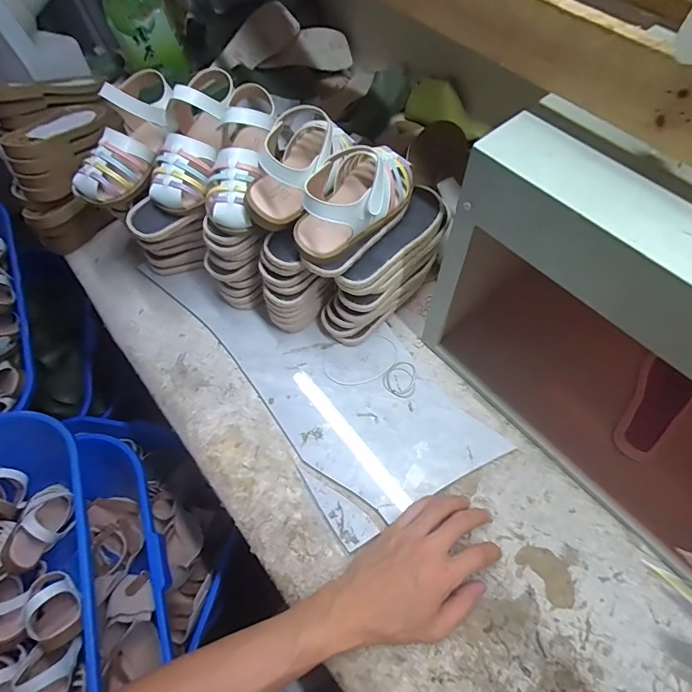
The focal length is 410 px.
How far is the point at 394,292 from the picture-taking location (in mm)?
473

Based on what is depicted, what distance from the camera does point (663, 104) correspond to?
0.742 ft

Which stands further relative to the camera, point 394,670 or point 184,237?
point 184,237

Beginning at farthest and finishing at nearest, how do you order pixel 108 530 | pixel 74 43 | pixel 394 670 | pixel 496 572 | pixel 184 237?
pixel 108 530
pixel 74 43
pixel 184 237
pixel 496 572
pixel 394 670

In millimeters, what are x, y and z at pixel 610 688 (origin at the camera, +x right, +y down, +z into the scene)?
(224, 291, 350)

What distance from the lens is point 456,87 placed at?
0.609 metres

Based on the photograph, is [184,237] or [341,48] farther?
[341,48]

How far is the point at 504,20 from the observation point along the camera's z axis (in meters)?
0.265

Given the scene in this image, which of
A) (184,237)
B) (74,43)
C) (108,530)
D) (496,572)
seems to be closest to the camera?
(496,572)

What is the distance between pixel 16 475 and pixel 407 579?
0.663 m

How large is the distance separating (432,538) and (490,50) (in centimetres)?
38.7

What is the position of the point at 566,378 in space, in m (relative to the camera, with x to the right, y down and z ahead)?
(0.250, 0.037, 0.468)

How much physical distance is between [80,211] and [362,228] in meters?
0.396

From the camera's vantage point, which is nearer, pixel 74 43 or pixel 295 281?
pixel 295 281

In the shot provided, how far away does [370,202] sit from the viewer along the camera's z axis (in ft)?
1.187

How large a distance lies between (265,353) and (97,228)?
327 millimetres

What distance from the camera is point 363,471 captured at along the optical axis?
43.3 centimetres

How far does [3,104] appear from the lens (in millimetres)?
524

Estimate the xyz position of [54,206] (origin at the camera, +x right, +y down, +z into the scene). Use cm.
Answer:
(-36.6, -17.5, 51.8)

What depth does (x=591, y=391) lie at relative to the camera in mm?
460

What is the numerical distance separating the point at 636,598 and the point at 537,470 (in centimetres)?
13.2

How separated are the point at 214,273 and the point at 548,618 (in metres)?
0.481

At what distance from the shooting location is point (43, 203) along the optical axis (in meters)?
0.509
